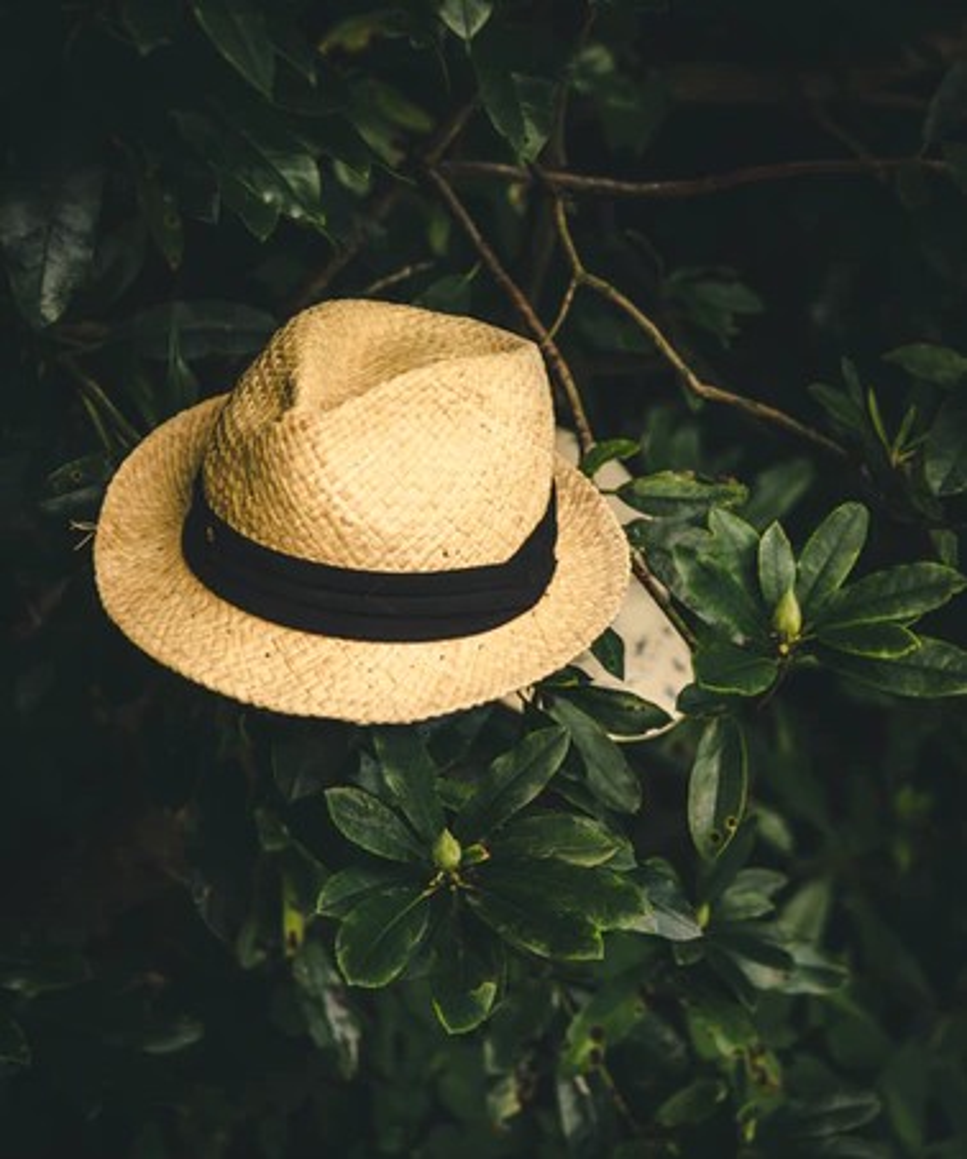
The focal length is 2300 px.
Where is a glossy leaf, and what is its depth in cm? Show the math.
Location: (571, 891)
Endpoints: (482, 873), (645, 906)
Apparent size = sqrt((645 - 482)^2 + (906 - 873)^2) = 166 px
True size ≈ 8.6 cm
Distance from the camera = focal length * true size / apparent size = 2300 * 8.6 / 166 = 119.2 cm
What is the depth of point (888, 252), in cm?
170.5
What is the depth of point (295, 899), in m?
1.435
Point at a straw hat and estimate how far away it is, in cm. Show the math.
Location: (361, 525)
Endpoints: (95, 551), (602, 505)
Apparent size = sqrt((602 - 95)^2 + (551 - 505)^2) = 509 px
True size ≈ 25.2 cm
Distance from the camera = focal length * true size / apparent size = 2300 * 25.2 / 509 = 113.9 cm
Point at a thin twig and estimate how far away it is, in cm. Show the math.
Location: (694, 182)
Endpoints: (438, 167), (945, 167)
Apparent size = 945 - 438 = 507 px
True size ≈ 31.0 cm
Distance from the camera = focal length * true size / apparent size = 2300 * 31.0 / 507 = 140.6 cm
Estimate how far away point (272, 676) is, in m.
1.126
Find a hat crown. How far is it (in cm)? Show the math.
Location: (387, 441)
Endpoints: (208, 449), (551, 433)
Apparent size = sqrt((551 - 208)^2 + (449 - 433)^2) = 343 px
True size ≈ 16.8 cm
Distance from the camera = focal length * true size / apparent size = 2300 * 16.8 / 343 = 112.7 cm
